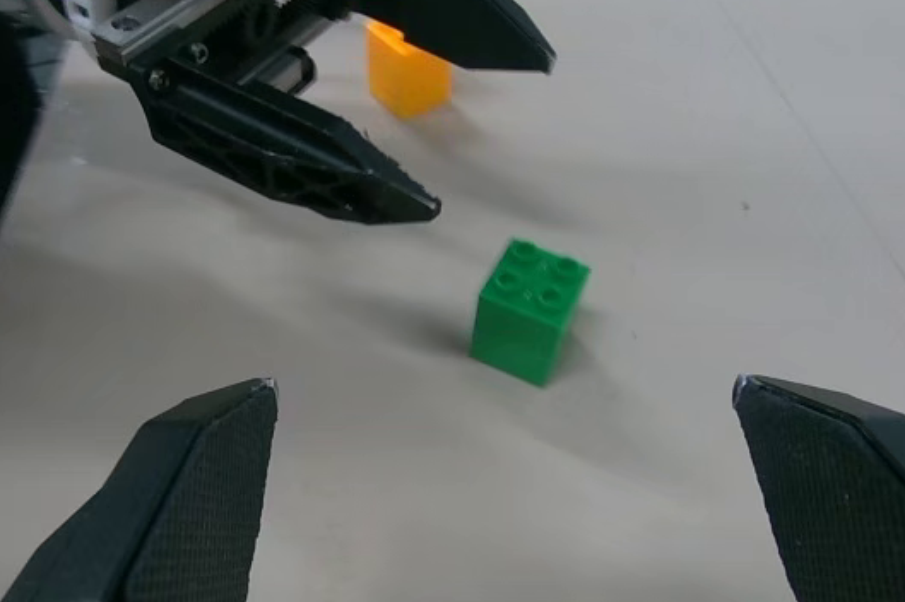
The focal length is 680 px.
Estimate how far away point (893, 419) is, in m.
0.076
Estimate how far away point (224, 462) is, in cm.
8.0
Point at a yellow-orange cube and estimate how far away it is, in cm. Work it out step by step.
Position in the image: (408, 77)
Endpoints: (369, 55), (442, 102)
Size in the image = sqrt((442 - 369)**2 + (102 - 55)**2) = 87 px
Physical size ~ 4.1 cm
Depth = focal length * physical size / size in the image = 680 * 4.1 / 87 = 32.0 cm
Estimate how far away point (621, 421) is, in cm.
23.0
